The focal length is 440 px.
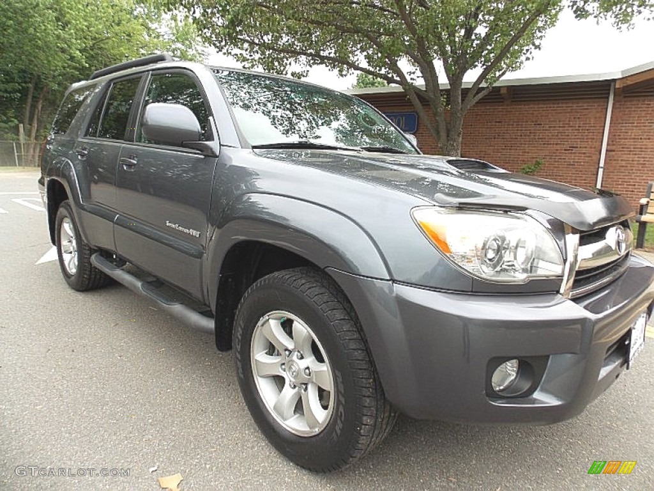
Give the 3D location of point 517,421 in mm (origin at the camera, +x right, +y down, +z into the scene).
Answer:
(634, 585, 1474)

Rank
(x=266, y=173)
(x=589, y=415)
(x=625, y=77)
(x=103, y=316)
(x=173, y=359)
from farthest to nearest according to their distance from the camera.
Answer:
(x=625, y=77) → (x=103, y=316) → (x=173, y=359) → (x=589, y=415) → (x=266, y=173)

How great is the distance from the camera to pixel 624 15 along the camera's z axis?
7.96 meters

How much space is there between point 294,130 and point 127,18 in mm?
25629

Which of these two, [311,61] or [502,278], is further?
[311,61]

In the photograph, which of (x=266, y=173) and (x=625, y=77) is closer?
(x=266, y=173)

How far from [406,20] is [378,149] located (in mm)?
6059

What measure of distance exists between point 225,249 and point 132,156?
126cm

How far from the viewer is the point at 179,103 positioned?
105 inches

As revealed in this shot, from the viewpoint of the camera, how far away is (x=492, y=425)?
4.91ft

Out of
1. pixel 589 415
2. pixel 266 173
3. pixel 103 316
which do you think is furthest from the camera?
pixel 103 316

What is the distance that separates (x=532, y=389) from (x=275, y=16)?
29.1ft

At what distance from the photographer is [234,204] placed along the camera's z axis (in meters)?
2.01

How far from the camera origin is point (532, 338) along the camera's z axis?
1383 mm

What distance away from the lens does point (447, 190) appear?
1641 mm

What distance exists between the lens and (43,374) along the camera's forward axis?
256cm

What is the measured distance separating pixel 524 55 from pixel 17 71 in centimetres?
2291

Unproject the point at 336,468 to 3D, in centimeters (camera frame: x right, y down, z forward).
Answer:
(4, 87, 173)

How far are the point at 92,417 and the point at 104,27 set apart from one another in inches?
1000

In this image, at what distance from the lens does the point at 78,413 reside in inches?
86.7

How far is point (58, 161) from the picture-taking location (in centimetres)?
384

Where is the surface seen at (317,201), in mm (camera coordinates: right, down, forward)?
(-38, -171, 1703)

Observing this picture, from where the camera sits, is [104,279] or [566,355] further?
[104,279]
